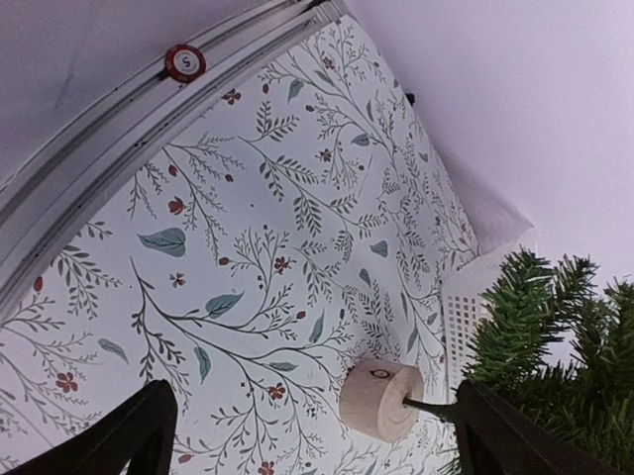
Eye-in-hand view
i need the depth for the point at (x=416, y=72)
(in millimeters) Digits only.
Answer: 419
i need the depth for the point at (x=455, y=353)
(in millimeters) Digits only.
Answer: 441
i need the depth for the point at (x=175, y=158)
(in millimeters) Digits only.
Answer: 217
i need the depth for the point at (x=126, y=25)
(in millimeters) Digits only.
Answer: 168
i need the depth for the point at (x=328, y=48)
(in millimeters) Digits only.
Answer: 330
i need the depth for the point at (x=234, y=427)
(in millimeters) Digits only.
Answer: 229
